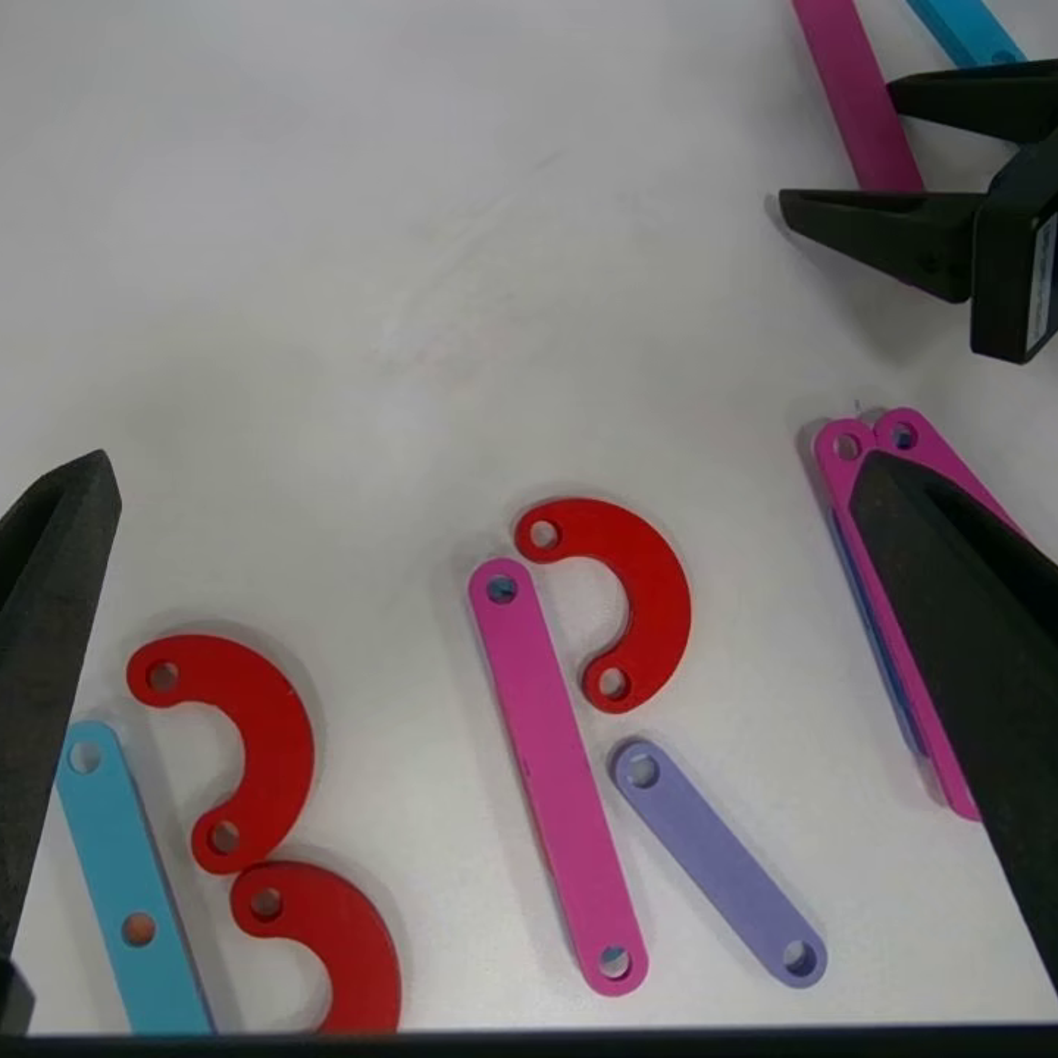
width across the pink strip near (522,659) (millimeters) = 21
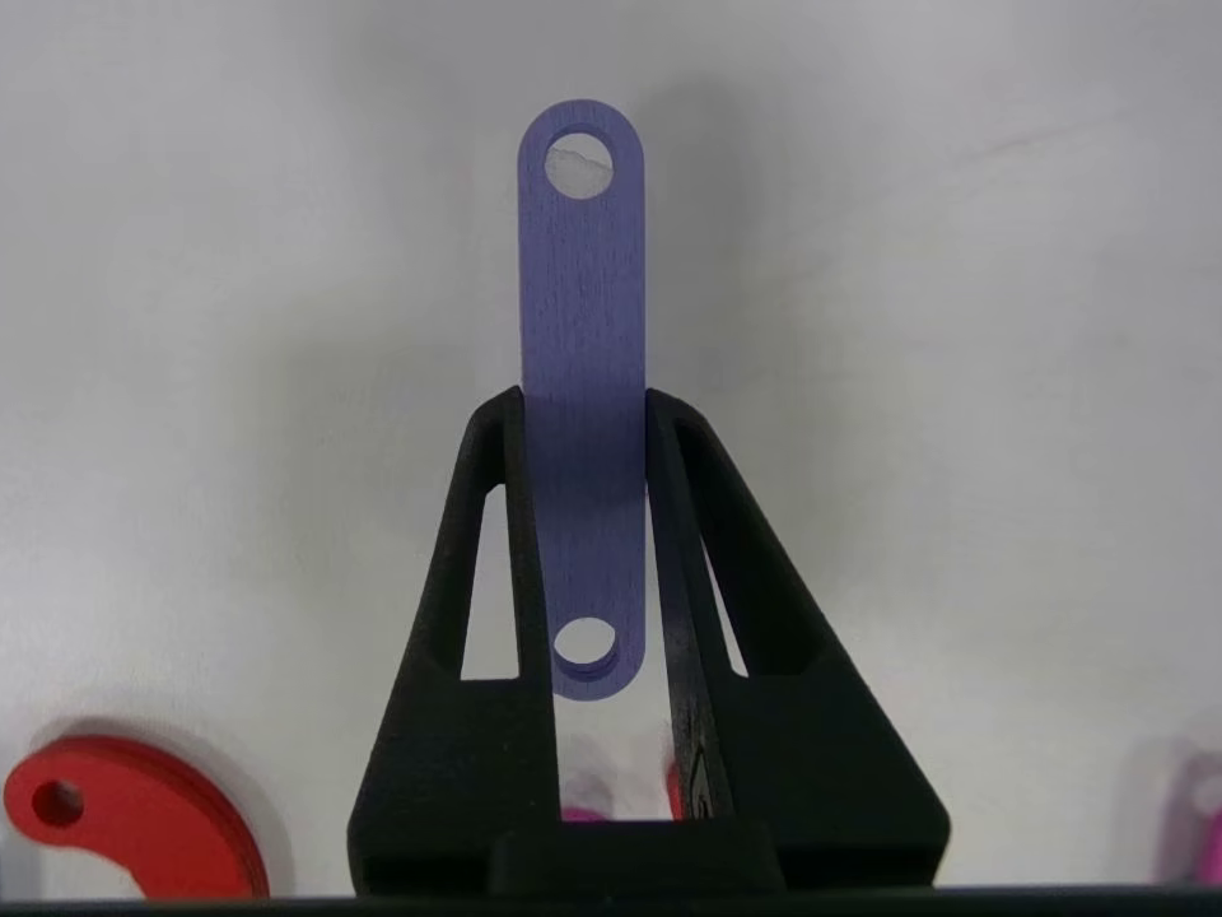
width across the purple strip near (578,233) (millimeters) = 18
